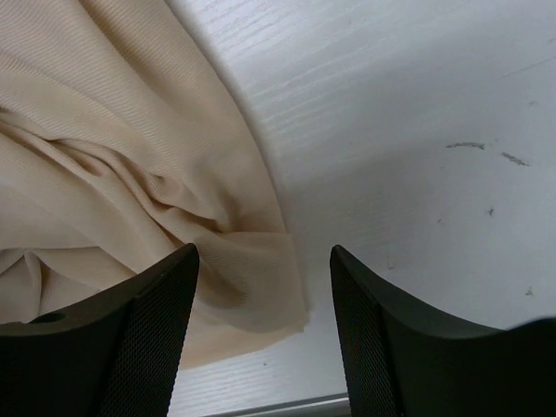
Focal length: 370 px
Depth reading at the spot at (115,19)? about 13.6 centimetres
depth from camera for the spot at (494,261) about 17.9 centimetres
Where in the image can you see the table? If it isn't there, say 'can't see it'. (427,122)
